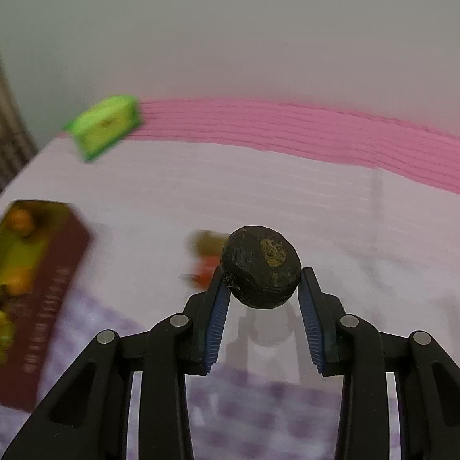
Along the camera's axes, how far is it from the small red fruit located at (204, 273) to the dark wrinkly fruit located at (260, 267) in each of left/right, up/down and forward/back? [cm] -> right: 4, up: 2, back: 7
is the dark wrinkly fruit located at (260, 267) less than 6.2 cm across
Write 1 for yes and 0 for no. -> 1
